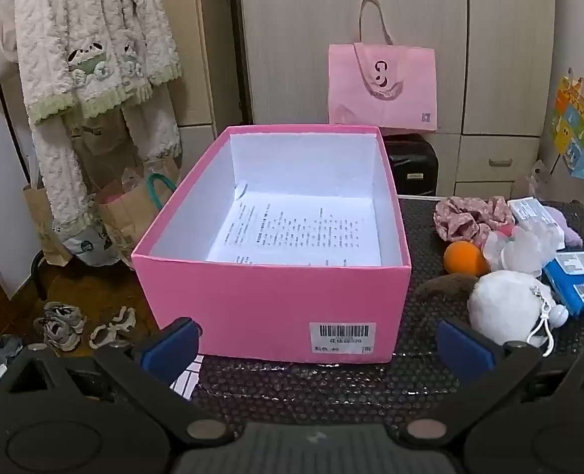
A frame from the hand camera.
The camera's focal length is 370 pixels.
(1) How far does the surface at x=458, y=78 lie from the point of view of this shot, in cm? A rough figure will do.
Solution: 106
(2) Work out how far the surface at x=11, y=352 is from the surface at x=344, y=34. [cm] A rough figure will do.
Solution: 130
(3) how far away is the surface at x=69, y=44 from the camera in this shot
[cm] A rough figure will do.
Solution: 73
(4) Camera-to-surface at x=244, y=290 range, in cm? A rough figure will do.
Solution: 27
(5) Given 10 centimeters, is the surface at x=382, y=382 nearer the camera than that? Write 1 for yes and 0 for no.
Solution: 0
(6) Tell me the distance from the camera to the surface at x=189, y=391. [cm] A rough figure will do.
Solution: 29
